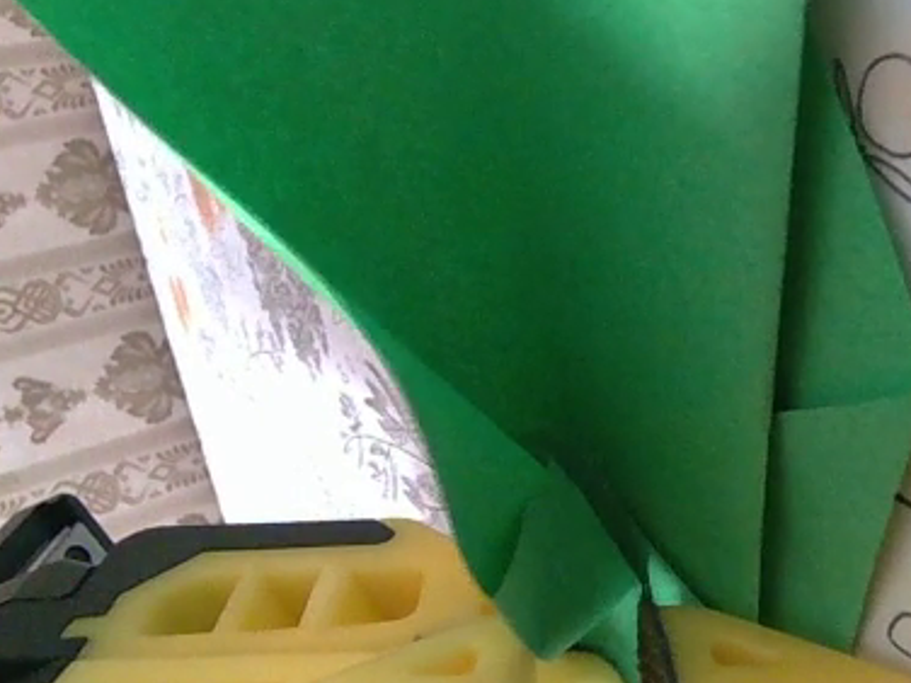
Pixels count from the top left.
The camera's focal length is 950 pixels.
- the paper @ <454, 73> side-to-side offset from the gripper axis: 0.011 m left
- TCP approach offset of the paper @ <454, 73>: 0.006 m
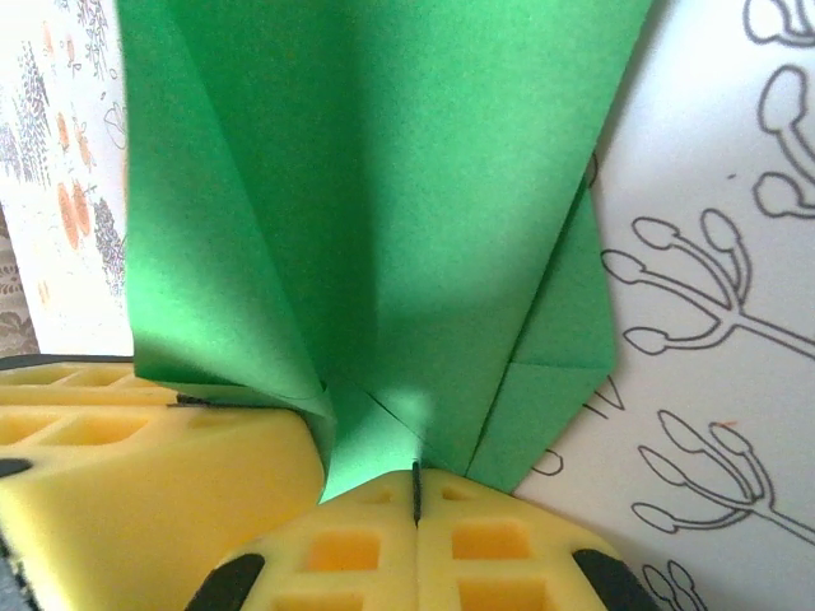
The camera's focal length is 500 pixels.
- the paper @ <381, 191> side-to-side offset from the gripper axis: 0.006 m left
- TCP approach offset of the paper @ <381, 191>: 0.006 m
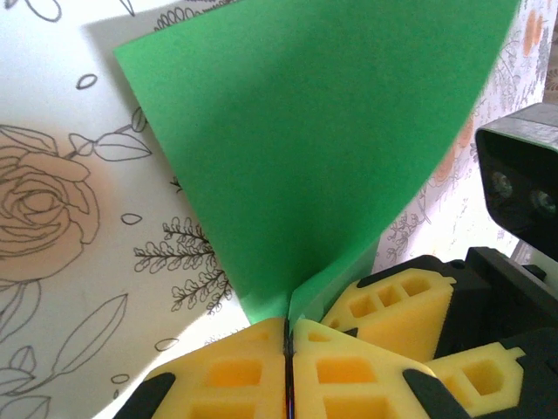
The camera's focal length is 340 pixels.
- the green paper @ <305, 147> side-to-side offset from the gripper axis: 0.005 m right
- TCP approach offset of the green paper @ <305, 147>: 0.035 m
